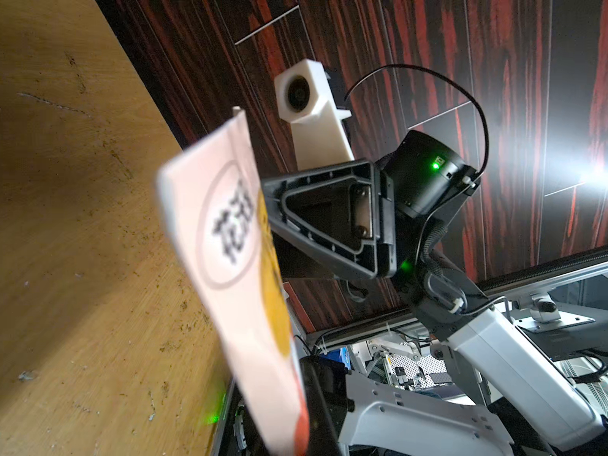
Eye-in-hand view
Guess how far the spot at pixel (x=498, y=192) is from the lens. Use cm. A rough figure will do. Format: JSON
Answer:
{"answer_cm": 52}
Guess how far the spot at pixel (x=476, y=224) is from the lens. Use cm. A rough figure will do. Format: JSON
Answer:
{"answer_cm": 55}
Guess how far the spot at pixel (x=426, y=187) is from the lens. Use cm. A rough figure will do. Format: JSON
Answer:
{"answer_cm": 21}
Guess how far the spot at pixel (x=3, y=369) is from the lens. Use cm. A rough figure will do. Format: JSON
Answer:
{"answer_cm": 15}
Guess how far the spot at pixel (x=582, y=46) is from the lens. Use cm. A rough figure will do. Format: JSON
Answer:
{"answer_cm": 42}
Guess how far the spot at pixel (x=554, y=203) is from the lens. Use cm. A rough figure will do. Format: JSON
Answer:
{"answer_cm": 53}
